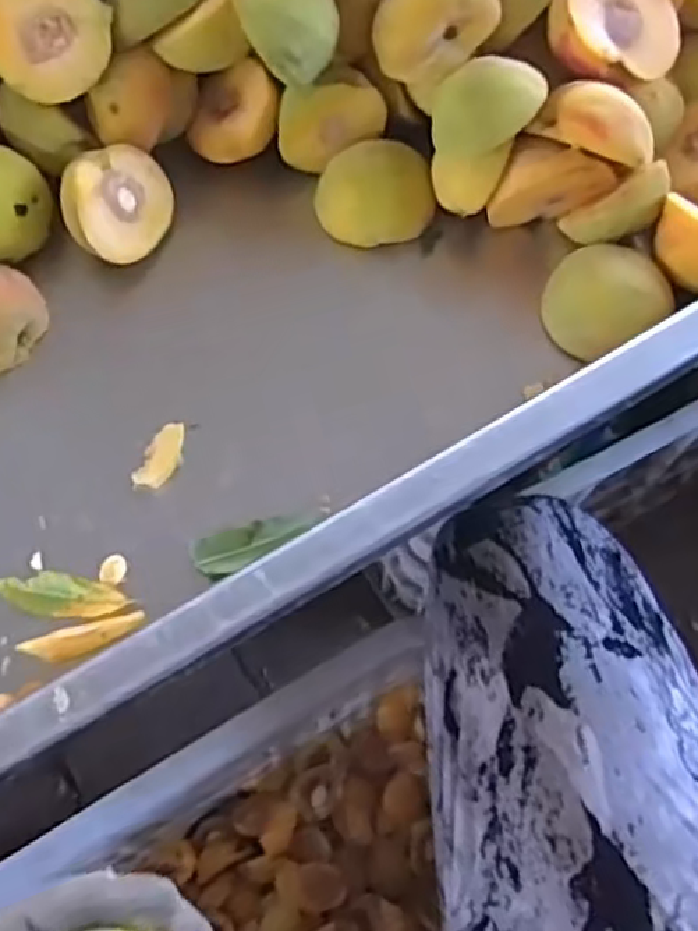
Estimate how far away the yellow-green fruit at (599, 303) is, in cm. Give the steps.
Endpoints: (545, 331), (656, 264)
Actual size ≈ 6.4 cm
Size in pixels = √((656 - 545)² + (331 - 264)²) = 130 px
Focal length ≈ 940 px
Depth = focal length × actual size / size in pixels = 940 × 6.4 / 130 = 46.3 cm
